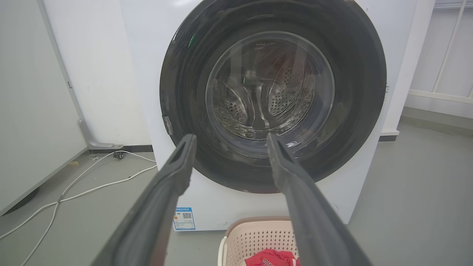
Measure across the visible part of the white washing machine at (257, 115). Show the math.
Real size: about 59.9 cm
Endpoints: (145, 115), (384, 115)
Apparent size = 384 - 145 = 239 px
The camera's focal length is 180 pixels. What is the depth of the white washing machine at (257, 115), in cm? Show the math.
Depth = focal length * real size / apparent size = 180 * 59.9 / 239 = 45.1 cm
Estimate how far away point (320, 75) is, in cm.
42.7
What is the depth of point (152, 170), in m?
1.007
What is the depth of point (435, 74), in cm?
135.4
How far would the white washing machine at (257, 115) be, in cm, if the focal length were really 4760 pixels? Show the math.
Depth = focal length * real size / apparent size = 4760 * 59.9 / 239 = 1193.0 cm
